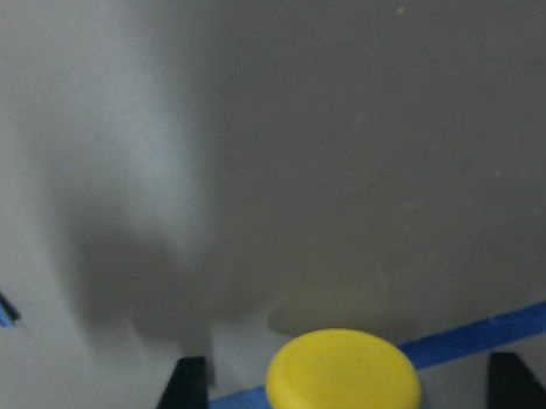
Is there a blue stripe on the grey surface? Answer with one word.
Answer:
Yes
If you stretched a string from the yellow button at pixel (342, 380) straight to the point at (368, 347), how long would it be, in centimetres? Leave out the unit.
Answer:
1.4
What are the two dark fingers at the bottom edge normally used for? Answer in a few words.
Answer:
Grasping and holding objects
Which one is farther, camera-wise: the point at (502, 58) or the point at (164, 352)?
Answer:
point at (164, 352)
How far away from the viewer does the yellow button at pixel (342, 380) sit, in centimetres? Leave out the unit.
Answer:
13.5
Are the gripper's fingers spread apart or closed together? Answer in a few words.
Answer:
Spread apart
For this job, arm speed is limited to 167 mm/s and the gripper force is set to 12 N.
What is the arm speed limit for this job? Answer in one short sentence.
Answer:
The arm speed limit is 167 mm/s.
